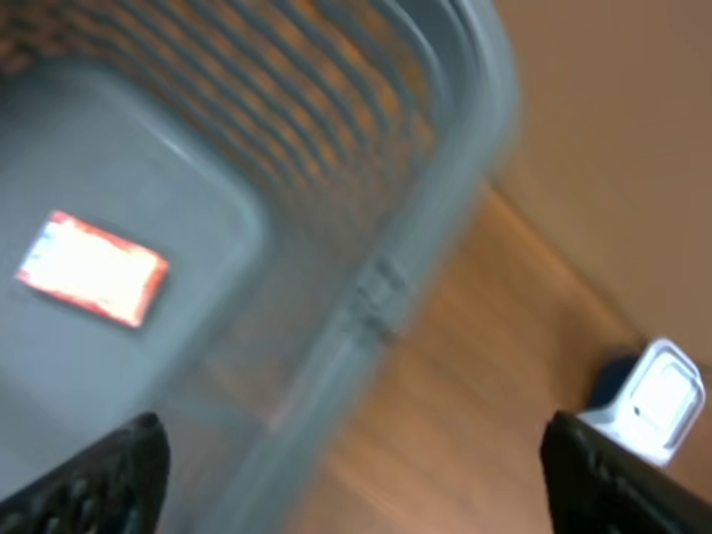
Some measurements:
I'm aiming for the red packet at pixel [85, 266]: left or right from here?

From what I can see, left.

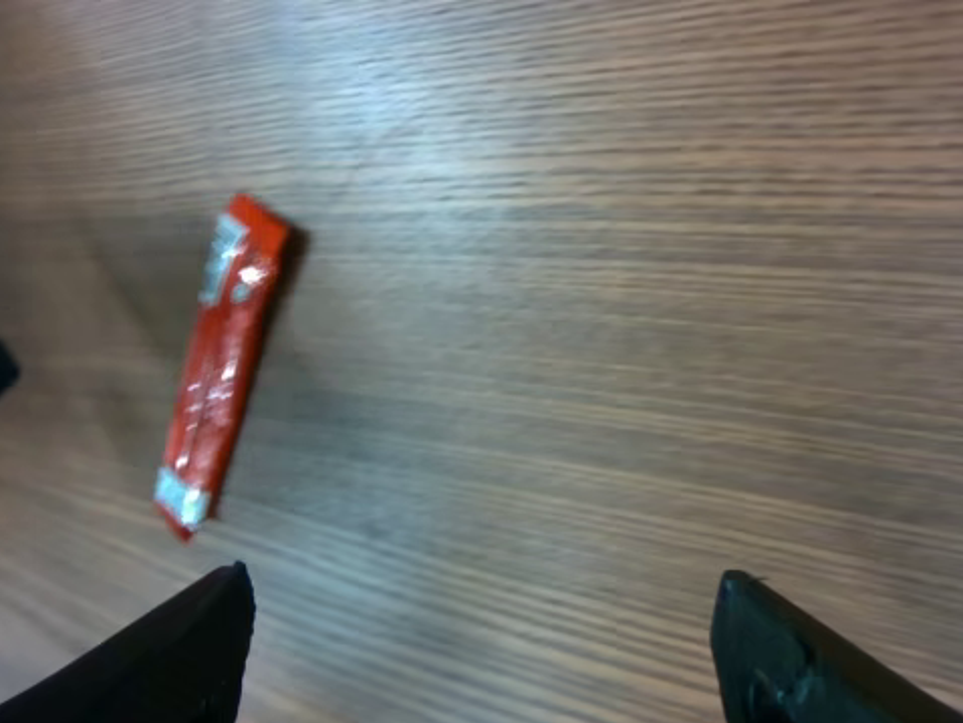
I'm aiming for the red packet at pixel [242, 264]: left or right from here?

From what I can see, left.

